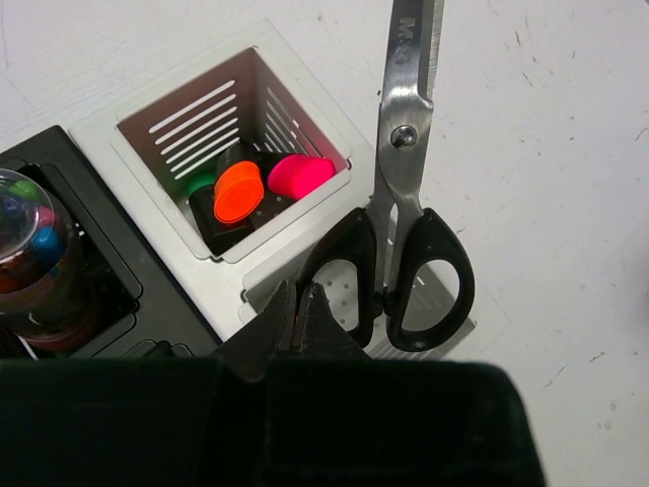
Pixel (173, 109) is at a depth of 19.2 cm.
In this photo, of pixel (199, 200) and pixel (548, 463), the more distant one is pixel (548, 463).
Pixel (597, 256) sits 34.6 cm from the camera.
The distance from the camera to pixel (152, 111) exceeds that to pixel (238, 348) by 9.9 cm.
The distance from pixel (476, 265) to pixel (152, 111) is 26.4 cm.
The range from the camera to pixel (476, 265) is 32.7 cm.
